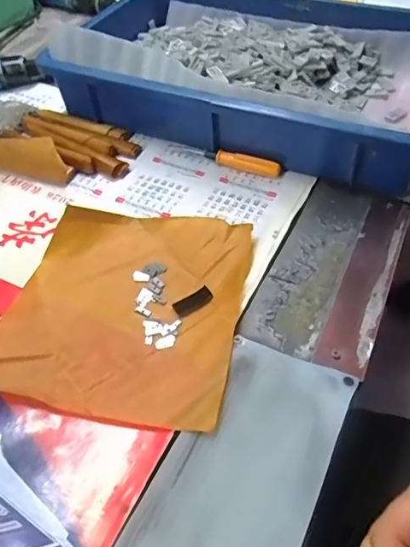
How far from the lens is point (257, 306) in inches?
15.38

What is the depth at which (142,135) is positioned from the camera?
1.805 feet

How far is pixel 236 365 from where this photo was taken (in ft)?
1.135

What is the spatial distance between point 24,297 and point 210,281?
5.98 inches

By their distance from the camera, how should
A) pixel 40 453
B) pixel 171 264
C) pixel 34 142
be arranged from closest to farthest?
pixel 40 453 < pixel 171 264 < pixel 34 142

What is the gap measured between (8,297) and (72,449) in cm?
14.8

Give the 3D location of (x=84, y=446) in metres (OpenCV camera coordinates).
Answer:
(-0.080, 0.115, 0.328)

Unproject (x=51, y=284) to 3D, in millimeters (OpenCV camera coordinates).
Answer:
(-129, 9, 407)

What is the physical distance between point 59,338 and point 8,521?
12.5cm

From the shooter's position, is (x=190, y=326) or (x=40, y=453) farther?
(x=190, y=326)

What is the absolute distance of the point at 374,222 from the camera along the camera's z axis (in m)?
0.445

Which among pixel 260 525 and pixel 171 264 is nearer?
pixel 260 525

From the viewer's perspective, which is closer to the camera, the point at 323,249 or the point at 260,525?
the point at 260,525

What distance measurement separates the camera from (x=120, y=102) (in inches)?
20.50

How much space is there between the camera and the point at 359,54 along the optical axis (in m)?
0.603

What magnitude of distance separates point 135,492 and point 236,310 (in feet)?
0.484

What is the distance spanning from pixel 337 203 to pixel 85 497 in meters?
0.332

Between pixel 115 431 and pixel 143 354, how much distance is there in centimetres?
5.7

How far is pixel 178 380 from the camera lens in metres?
0.343

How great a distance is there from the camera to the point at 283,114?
17.13 inches

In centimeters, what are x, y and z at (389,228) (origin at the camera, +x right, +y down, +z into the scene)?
(17.0, -4.1, 43.8)

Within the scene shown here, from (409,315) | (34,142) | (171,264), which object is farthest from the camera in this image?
(409,315)

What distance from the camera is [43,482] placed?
1.023 feet
